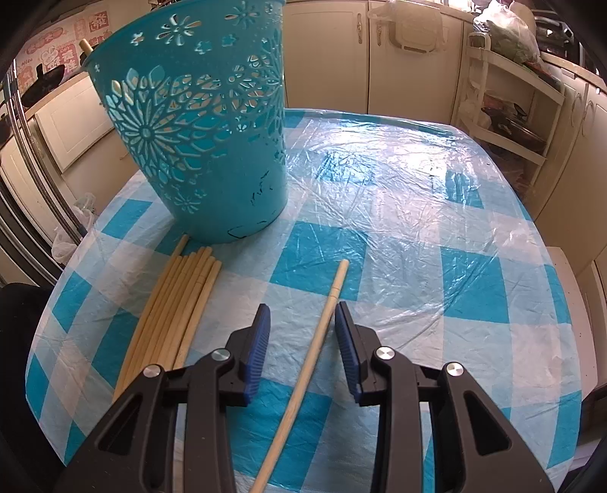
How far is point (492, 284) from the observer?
0.405 feet

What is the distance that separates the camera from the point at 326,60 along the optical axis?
2.299 ft

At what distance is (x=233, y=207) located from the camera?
143 millimetres

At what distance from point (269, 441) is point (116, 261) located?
0.196m

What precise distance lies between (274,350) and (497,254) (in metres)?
0.176

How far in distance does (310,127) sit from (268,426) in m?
0.310

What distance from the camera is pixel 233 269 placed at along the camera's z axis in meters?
0.153

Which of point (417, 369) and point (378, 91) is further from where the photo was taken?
point (378, 91)

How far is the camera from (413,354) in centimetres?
10.7

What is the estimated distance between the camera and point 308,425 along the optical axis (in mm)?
91

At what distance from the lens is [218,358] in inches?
2.94

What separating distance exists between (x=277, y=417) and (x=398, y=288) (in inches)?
3.97

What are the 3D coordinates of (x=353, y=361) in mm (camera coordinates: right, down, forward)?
(18, 40, 79)

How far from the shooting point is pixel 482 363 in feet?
0.308

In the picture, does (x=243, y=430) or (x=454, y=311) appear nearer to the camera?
(x=243, y=430)

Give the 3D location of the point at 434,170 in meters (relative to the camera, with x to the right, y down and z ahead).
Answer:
(0.137, -0.088, 0.206)

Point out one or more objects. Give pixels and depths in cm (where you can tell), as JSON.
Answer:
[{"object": "teal cut-out basket", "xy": [197, 125], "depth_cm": 9.2}, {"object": "single chopstick", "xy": [315, 341], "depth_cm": 11.8}, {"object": "white shelf rack", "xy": [512, 95]}]

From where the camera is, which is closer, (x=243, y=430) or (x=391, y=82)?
(x=243, y=430)
